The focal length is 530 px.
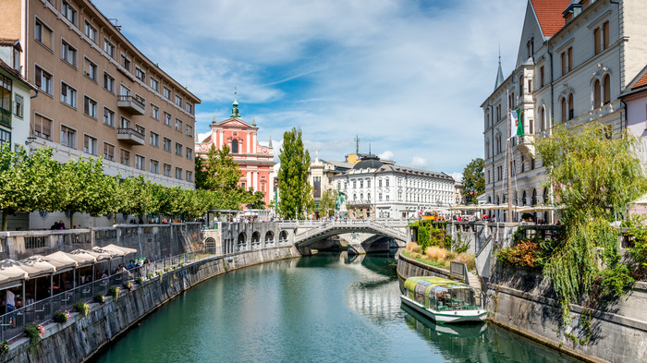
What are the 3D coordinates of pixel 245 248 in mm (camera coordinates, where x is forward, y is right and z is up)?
(69352, -10110, -8746)

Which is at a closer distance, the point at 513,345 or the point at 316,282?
the point at 513,345

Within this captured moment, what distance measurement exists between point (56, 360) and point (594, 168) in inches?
966

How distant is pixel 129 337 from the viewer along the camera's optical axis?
30150 millimetres

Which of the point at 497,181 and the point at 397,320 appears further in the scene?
the point at 497,181

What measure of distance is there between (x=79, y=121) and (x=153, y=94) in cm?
1699

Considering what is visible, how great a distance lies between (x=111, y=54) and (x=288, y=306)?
28.4m

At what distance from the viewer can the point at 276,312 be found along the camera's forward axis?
39788mm

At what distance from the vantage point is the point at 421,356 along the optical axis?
28.4m

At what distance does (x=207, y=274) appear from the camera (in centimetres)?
5377

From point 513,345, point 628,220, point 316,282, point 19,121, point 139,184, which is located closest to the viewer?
point 628,220

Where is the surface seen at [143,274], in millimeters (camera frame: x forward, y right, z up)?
(35986, -12015, -6242)

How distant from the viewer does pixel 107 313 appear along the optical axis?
91.5 ft

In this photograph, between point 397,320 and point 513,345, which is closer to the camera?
point 513,345

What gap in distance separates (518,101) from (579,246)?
30.9 meters

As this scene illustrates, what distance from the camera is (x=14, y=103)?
33022 millimetres

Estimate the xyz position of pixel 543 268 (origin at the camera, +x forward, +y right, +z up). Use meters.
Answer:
(26.70, 11.13, -4.41)

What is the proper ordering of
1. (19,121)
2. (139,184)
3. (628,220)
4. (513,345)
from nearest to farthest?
(628,220) < (513,345) < (19,121) < (139,184)

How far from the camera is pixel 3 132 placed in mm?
31791

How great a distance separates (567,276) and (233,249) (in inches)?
1872

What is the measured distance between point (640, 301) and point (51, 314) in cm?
2360

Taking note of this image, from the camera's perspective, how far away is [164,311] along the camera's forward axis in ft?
123

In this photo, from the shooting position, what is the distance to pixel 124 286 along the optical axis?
3114 cm
